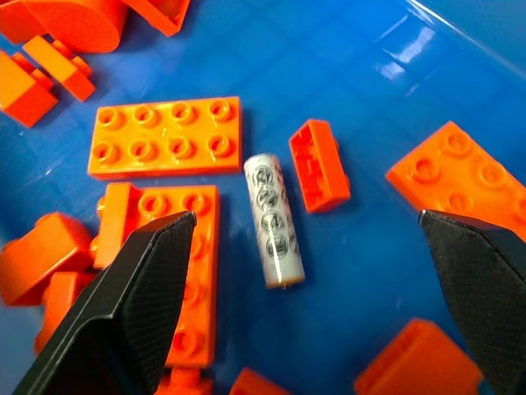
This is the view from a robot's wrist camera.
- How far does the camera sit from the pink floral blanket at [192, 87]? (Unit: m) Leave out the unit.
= pink floral blanket not found
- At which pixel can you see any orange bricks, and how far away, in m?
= [166, 137], 0.130 meters
